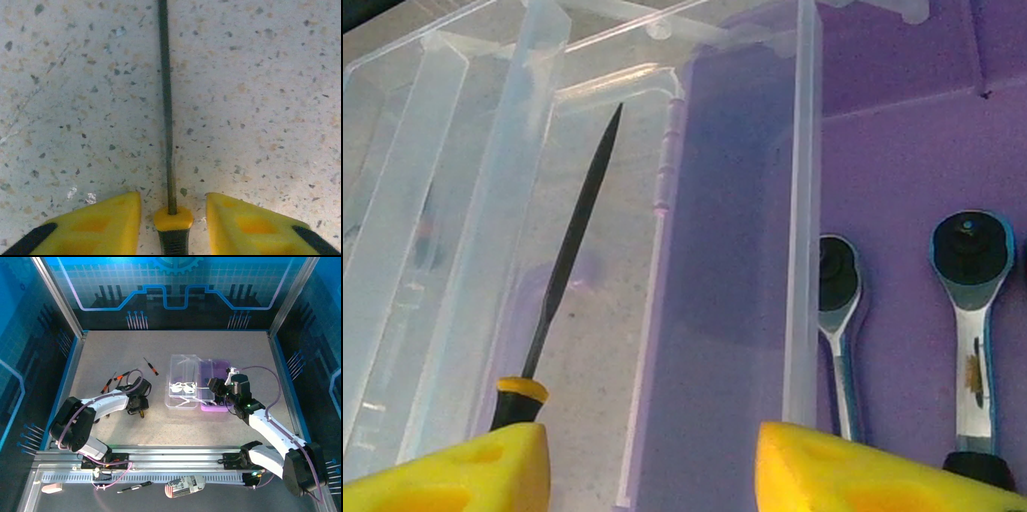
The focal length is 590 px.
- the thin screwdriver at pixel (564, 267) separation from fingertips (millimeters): 123
